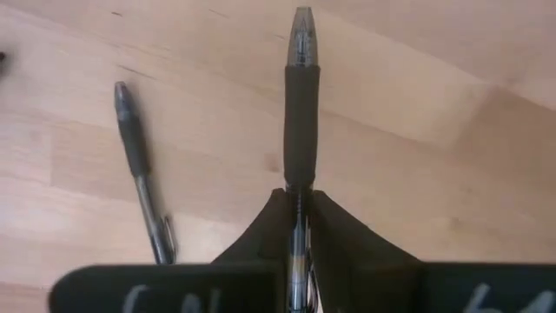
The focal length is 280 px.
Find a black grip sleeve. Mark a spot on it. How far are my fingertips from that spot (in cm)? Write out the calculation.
Where the fingertips would meet: at (305, 204), depth ≈ 10.9 cm
Black grip sleeve: at (130, 127), depth ≈ 15.0 cm
Forward = object depth − fingertip depth = 15.0 − 10.9 = 4.1 cm
Right of the fingertips ≈ -8.8 cm
Down from the fingertips ≈ -3.4 cm
Straight-line distance = √(forward² + right² + down²) = √(4.1² + (-8.8)² + (-3.4)²) = 10.3 cm
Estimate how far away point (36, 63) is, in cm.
13.8
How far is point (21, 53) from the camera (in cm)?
13.6
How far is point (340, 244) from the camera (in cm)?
7.0
